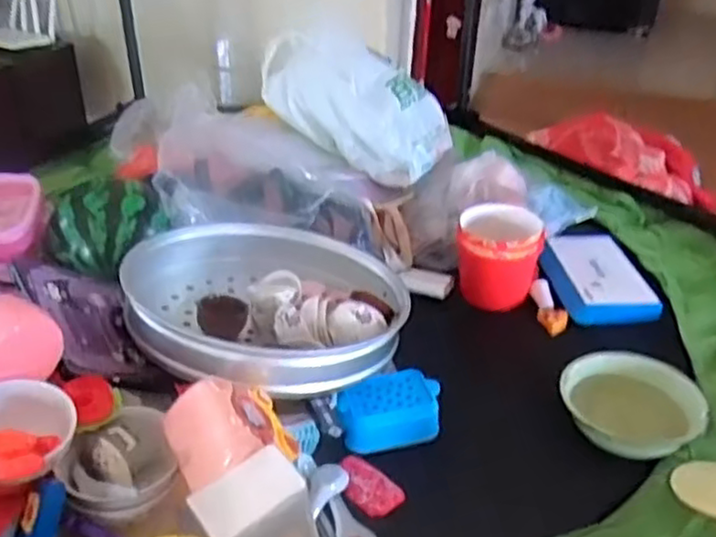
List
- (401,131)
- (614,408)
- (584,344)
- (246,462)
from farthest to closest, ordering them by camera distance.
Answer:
1. (401,131)
2. (584,344)
3. (614,408)
4. (246,462)

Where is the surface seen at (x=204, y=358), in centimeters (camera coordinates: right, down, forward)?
(-16.5, 9.6, 74.8)

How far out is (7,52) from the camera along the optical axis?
1.771 metres

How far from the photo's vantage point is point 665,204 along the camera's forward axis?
138.8cm

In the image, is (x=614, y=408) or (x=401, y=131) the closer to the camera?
(x=614, y=408)

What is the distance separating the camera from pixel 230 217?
3.395 feet

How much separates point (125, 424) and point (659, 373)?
2.098 feet

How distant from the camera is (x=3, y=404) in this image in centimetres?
63.2

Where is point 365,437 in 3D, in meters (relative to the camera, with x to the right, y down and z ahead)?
(0.009, 0.201, 0.828)

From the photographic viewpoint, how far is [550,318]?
1.059 meters

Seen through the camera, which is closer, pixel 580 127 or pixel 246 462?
pixel 246 462

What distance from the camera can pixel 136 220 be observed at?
3.177 ft

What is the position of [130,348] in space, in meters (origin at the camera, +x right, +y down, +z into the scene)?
(-0.271, 0.095, 0.831)

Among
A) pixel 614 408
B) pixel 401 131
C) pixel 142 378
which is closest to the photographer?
pixel 142 378

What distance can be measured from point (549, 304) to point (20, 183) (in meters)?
0.821

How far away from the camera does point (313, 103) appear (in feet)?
4.176

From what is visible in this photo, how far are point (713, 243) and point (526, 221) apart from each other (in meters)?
0.401

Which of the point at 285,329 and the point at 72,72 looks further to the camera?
the point at 72,72

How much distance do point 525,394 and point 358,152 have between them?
52.2 centimetres

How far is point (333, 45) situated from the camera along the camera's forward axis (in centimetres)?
126.6

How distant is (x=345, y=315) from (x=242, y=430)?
245 mm

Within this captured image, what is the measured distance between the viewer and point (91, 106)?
80.91 inches

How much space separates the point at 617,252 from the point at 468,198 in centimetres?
27.3
